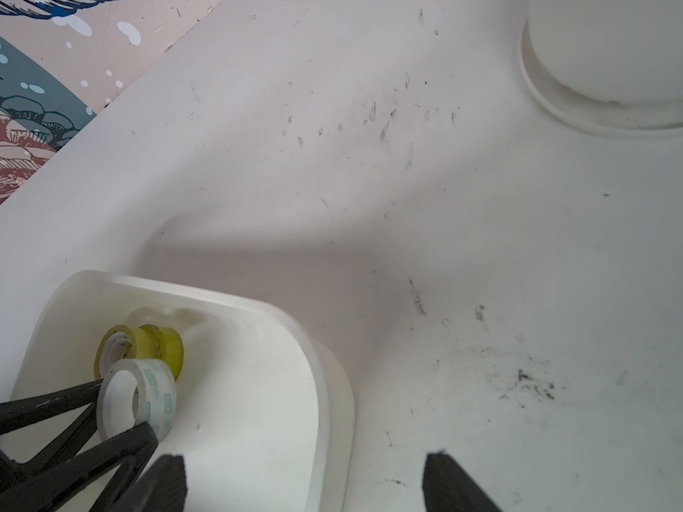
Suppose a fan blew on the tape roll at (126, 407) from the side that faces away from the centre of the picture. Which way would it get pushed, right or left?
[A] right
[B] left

A

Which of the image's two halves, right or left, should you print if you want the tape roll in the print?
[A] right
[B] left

B

